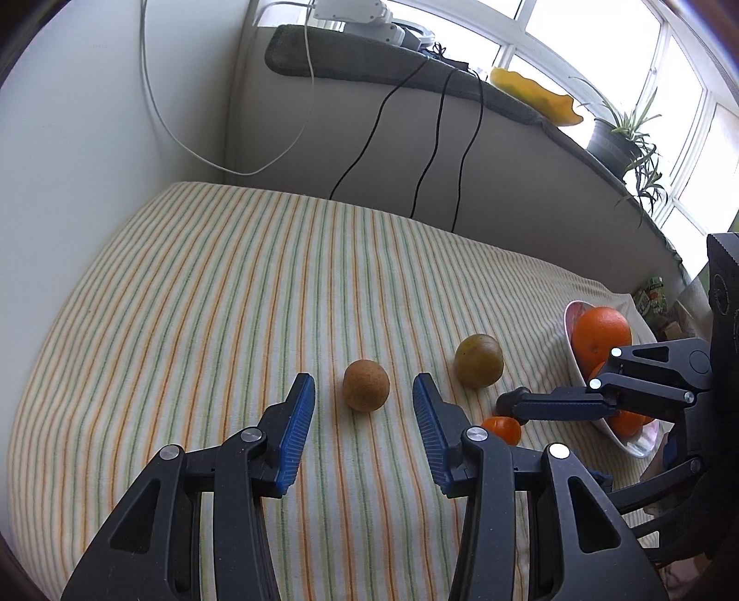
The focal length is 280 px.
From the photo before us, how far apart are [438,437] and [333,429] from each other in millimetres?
68

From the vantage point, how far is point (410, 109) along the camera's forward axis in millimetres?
324

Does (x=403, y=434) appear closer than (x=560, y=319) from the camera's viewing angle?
Yes

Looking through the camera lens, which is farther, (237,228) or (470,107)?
(470,107)

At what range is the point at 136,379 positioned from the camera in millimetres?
112

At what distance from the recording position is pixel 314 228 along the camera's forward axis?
23.5 cm

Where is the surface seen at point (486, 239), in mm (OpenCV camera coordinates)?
(240, -131, 509)

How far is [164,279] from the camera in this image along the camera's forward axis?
158 mm

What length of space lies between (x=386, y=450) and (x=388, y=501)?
2.8 centimetres

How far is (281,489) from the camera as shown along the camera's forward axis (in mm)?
65

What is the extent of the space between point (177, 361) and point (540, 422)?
0.782 feet

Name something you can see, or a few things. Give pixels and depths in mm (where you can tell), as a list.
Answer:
- brown kiwi (365, 384): 135 mm
- plate (624, 444)
- greenish pear (478, 361): 159 mm

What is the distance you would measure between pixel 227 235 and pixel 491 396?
229 mm

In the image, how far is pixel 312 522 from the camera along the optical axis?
0.10 metres

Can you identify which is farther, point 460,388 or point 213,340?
point 460,388

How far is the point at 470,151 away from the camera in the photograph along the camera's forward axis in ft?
1.22

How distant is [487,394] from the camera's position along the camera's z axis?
0.560 ft

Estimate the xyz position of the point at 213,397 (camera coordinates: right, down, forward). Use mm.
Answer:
(-75, 46, 123)
